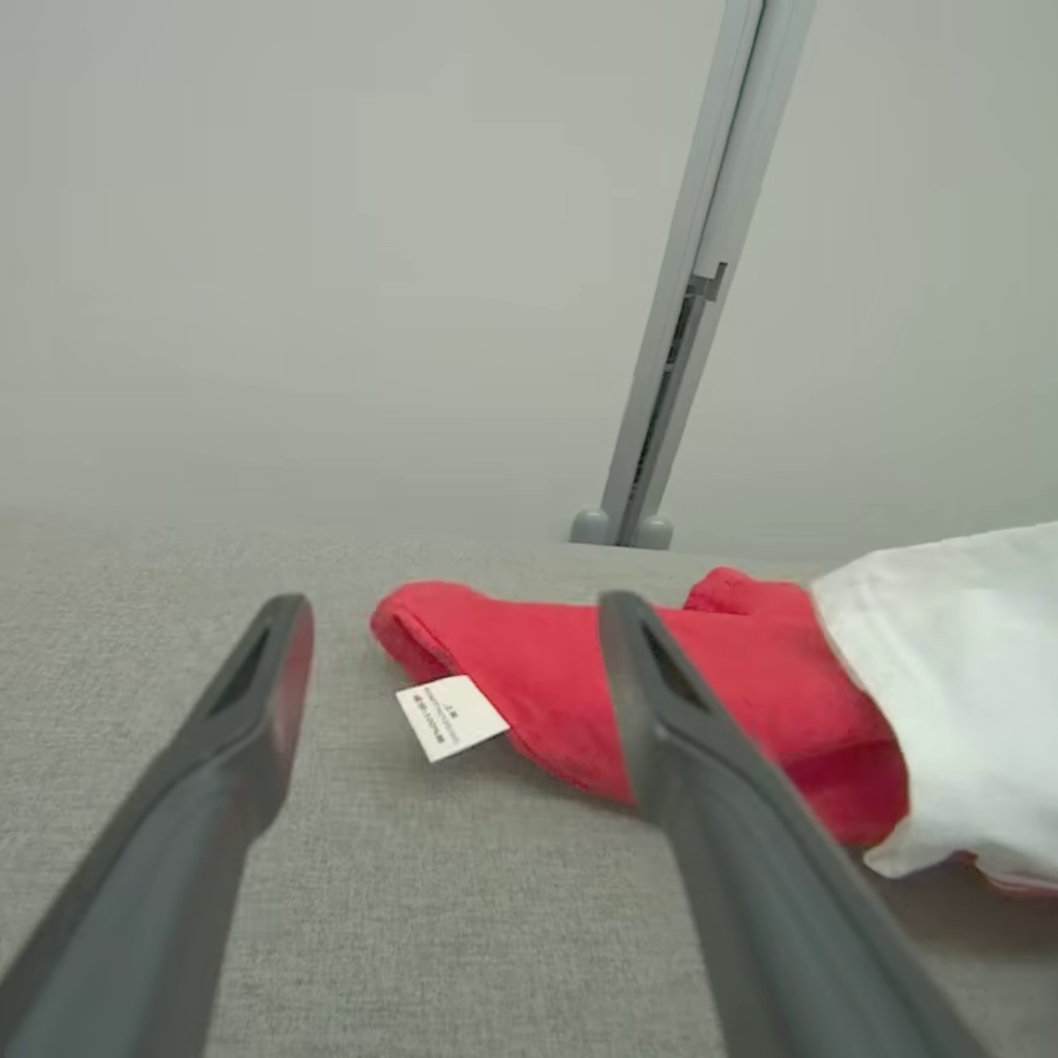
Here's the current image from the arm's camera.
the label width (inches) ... 1.1
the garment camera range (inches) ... 7.6
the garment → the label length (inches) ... 6.8
